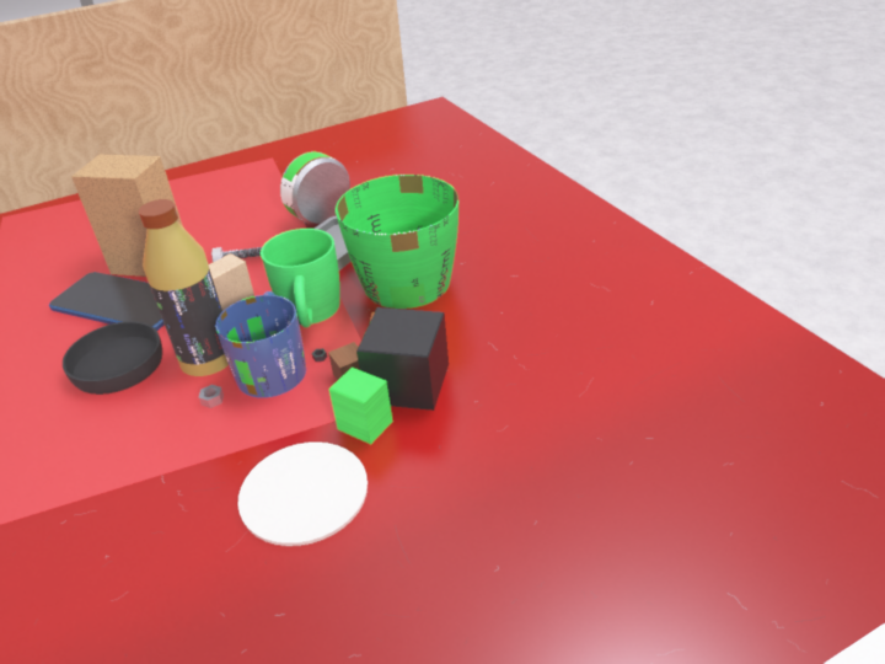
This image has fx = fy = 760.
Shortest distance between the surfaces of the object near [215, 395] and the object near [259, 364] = 1.4 cm
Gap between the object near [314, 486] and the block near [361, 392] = 1.7 cm
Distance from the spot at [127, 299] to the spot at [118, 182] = 12.7 cm
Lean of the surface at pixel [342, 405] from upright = 0°
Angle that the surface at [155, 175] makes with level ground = 90°
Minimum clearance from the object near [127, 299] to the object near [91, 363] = 0.5 cm
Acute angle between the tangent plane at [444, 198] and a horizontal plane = 85°
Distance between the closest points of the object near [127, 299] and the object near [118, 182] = 0.8 cm
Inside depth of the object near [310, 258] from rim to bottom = 6.8 cm
